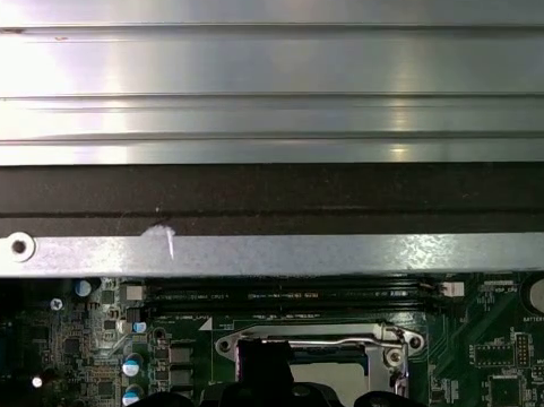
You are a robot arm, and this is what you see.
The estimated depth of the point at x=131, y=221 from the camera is 7.2 cm.
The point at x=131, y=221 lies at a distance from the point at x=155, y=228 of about 0.4 cm.
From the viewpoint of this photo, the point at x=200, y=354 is 21.9 cm away.
